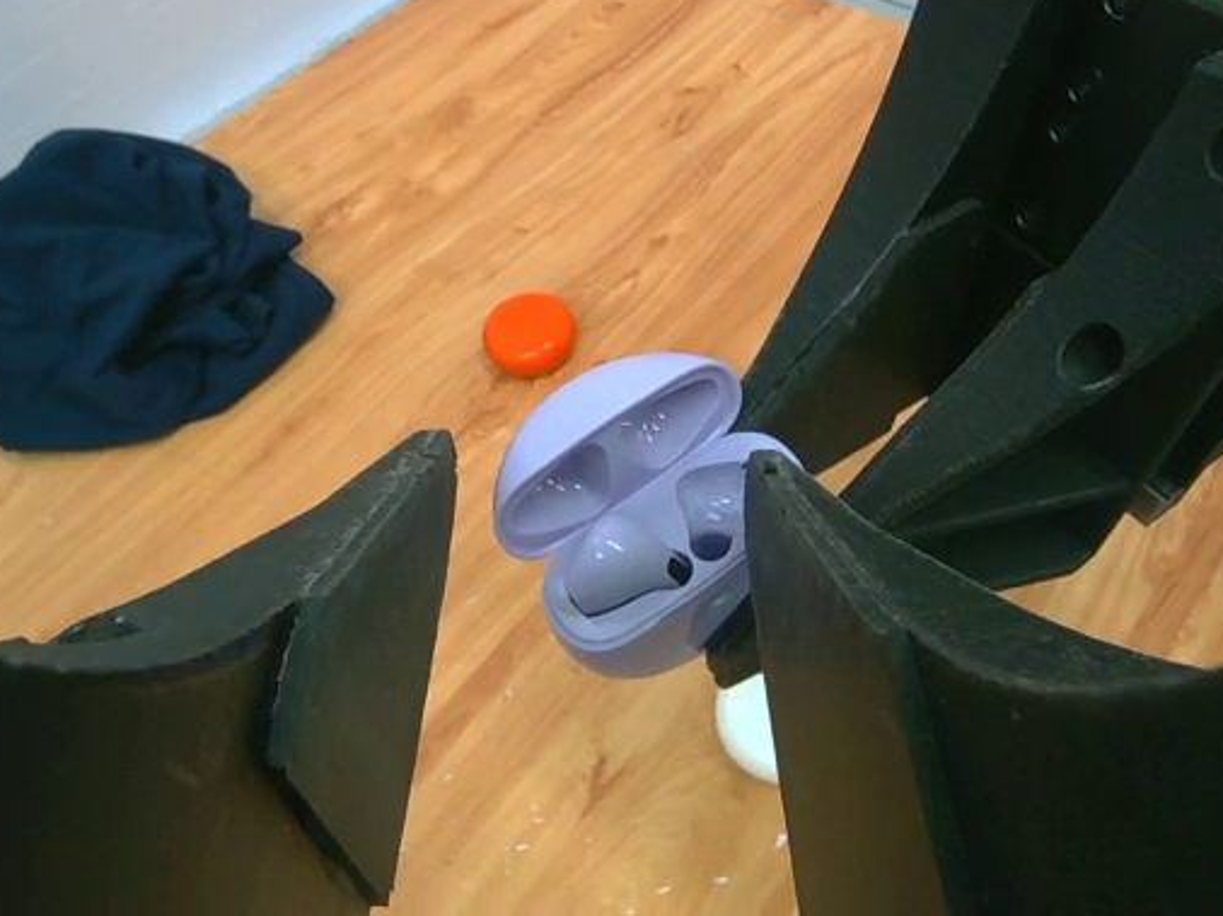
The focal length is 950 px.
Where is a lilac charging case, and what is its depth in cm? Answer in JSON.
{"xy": [634, 438], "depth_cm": 15.4}
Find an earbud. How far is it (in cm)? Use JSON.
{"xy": [622, 564], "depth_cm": 14.5}
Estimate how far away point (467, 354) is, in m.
0.508
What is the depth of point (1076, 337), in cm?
13.8
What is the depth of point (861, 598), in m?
0.085
